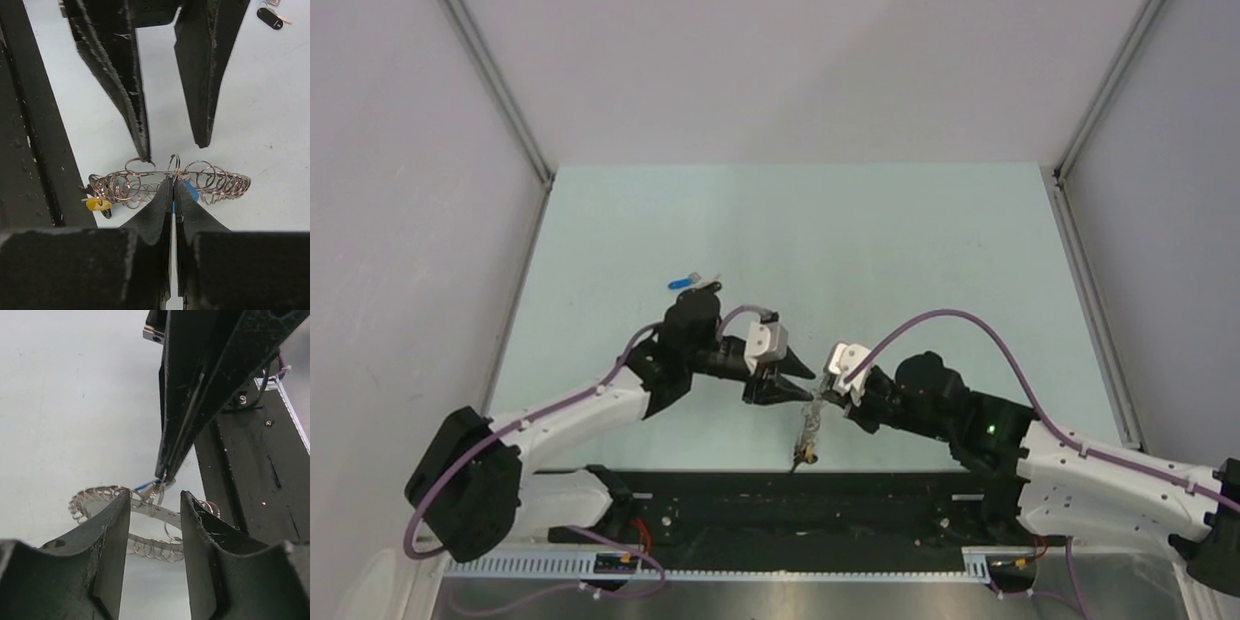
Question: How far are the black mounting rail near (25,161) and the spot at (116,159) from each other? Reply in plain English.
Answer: A straight line from the black mounting rail near (25,161) to the spot at (116,159) would be 0.104 metres long.

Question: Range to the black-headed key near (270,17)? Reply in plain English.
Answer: Along the camera's viewing axis, the black-headed key near (270,17) is 0.399 metres out.

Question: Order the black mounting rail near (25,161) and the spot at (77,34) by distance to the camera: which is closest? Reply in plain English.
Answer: Depth-wise, of the black mounting rail near (25,161) and the spot at (77,34), the nearer is the spot at (77,34).

